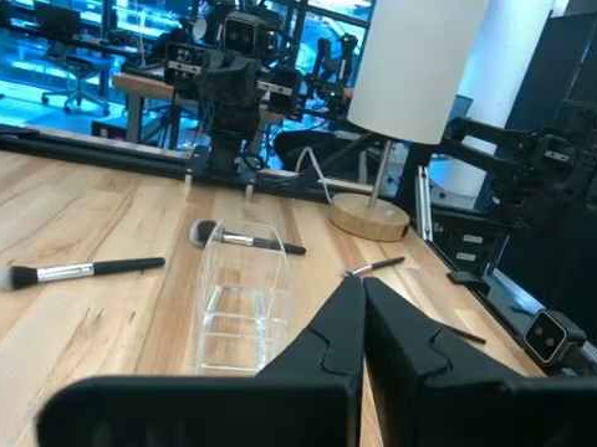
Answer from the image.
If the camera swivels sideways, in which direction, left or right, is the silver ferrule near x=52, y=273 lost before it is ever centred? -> right
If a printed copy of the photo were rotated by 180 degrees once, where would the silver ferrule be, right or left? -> right
